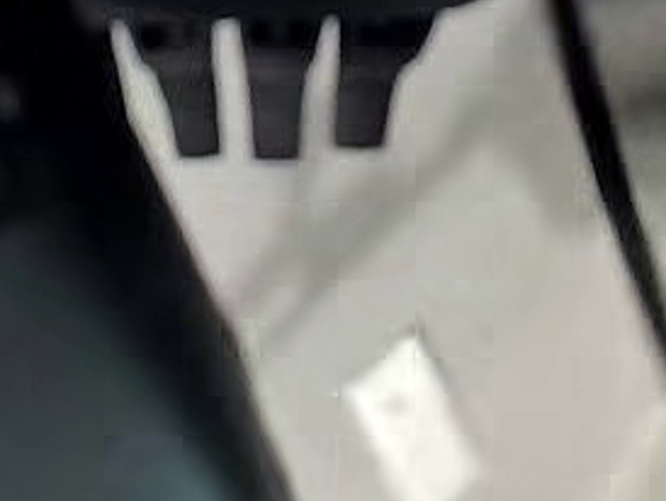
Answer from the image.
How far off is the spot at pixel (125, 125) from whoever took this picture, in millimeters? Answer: Depth: 57 mm.
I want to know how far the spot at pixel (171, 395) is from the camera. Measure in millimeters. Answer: Roughly 59 mm from the viewpoint.
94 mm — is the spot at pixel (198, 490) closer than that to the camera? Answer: yep
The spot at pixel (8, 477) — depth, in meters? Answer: The spot at pixel (8, 477) sits about 0.06 m away.
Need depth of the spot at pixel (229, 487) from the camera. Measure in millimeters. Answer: Around 66 mm.
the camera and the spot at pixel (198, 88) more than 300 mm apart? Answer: nope
